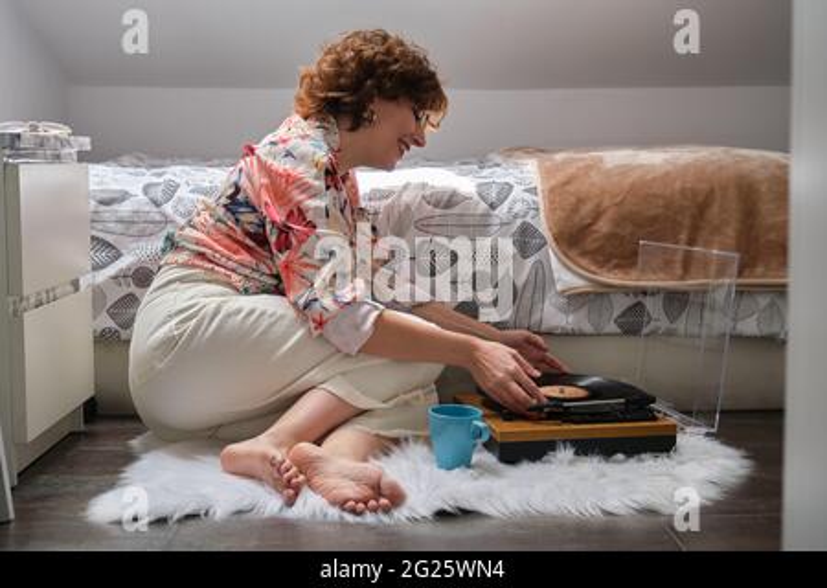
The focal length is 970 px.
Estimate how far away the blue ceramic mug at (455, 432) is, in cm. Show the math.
Endpoints: (458, 403), (458, 469)
Physical span ≈ 10.5 cm
Span in pixels = 469 - 403 = 66 px
Depth = focal length × physical span / span in pixels = 970 × 10.5 / 66 = 154.3 cm
